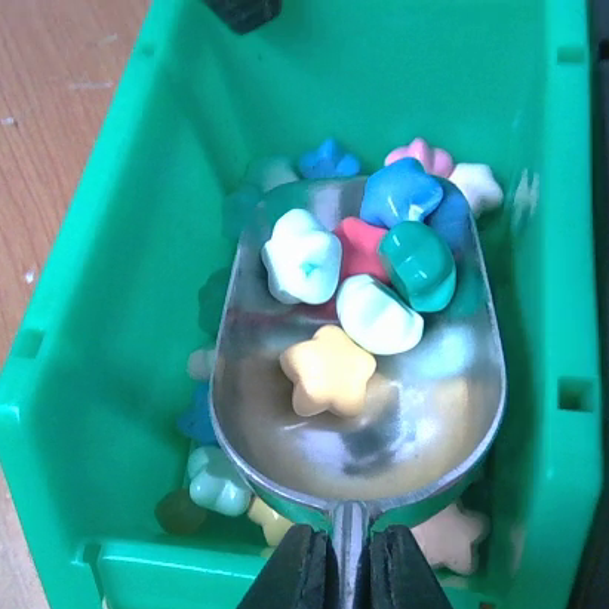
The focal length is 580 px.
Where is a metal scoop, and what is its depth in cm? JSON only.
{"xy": [391, 466], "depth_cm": 12.0}
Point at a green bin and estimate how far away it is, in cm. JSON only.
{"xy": [483, 77], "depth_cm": 18.6}
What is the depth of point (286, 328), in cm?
14.2
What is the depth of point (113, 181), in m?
0.144
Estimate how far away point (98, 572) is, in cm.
13.9
